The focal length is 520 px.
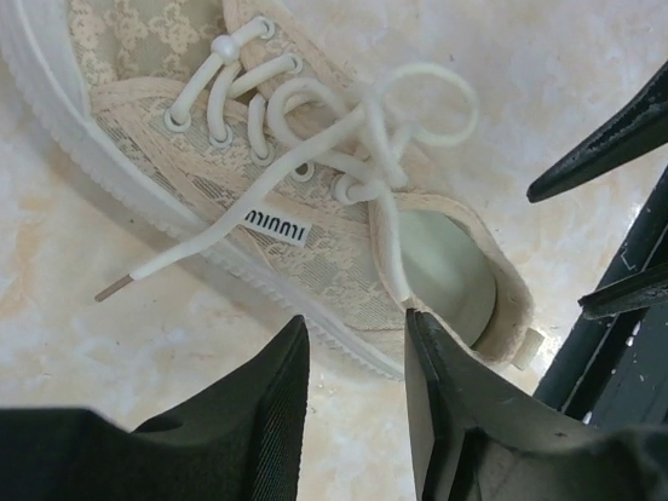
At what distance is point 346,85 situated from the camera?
0.20 metres

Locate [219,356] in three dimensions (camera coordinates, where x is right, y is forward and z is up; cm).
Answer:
(-5.1, 23.8, -4.8)

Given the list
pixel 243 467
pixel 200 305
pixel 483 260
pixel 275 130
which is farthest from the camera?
pixel 200 305

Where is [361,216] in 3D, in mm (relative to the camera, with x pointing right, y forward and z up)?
(10, 181, 12)

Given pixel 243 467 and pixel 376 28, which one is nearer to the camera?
pixel 243 467

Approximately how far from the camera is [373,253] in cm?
18.4

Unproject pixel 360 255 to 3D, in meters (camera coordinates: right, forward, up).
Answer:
(0.009, 0.185, -0.002)

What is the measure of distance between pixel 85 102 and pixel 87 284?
79 mm

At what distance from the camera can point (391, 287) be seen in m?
0.18

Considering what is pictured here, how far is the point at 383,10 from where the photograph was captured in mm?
262

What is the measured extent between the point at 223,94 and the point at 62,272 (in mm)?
102

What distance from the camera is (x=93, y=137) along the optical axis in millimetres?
182

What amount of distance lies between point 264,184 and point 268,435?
0.12 metres

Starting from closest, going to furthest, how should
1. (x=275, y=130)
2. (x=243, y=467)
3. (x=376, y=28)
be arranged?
(x=243, y=467) < (x=275, y=130) < (x=376, y=28)

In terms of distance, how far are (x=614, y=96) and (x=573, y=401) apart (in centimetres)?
19.0

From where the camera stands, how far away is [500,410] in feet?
0.27

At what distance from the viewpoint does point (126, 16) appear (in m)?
0.19

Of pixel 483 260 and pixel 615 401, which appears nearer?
pixel 483 260

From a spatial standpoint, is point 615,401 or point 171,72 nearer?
point 171,72

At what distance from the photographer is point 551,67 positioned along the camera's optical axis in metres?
0.30

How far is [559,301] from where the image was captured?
0.30m

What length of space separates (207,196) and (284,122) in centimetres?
3.8

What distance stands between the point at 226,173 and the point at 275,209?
0.02m
